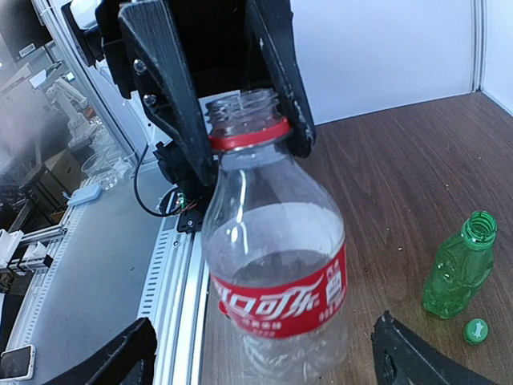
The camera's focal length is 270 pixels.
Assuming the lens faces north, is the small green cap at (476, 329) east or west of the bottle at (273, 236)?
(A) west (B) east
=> (B)
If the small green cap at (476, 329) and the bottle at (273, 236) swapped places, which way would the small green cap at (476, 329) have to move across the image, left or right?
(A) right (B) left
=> (B)
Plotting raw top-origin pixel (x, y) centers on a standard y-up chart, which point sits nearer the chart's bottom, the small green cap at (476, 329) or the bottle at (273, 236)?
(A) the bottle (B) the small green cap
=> (A)
